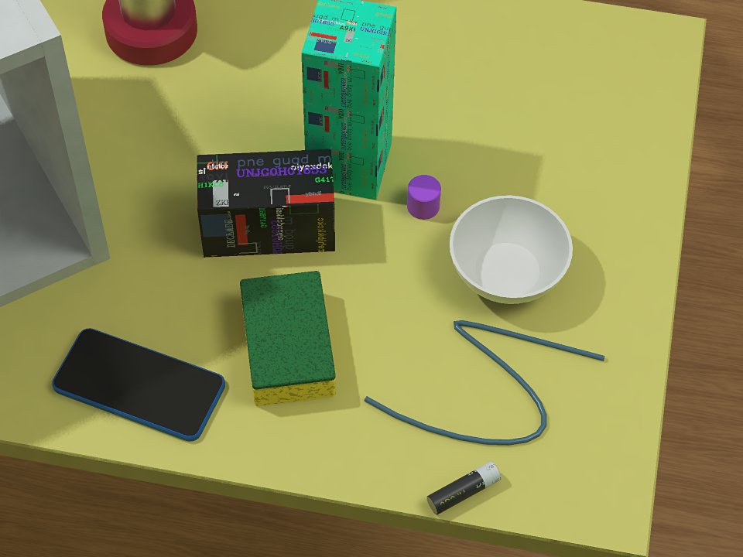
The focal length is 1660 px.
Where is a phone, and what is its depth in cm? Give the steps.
Position in the image: (139, 384)
Edges: (66, 357), (212, 410)
Apparent size = sqrt((212 - 66)**2 + (410 - 357)**2) = 155 px
Real size ~ 14.4 cm
Distance from the camera = focal length * real size / apparent size = 1660 * 14.4 / 155 = 154.2 cm
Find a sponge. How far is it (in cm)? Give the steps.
Position in the image: (288, 338)
Edges: (280, 274), (296, 401)
Apparent size = sqrt((296 - 280)**2 + (401 - 274)**2) = 128 px
Real size ~ 11.9 cm
Distance from the camera = focal length * real size / apparent size = 1660 * 11.9 / 128 = 154.3 cm
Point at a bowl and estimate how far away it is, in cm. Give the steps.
Position in the image: (510, 248)
Edges: (450, 249), (572, 249)
Apparent size = 572 - 450 = 122 px
Real size ~ 11.2 cm
Distance from the camera = focal length * real size / apparent size = 1660 * 11.2 / 122 = 152.4 cm
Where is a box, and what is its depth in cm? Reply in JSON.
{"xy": [350, 90], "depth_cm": 146.8}
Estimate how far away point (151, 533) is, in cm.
207.9
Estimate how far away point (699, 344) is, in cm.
223.6
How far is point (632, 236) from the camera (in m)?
1.581
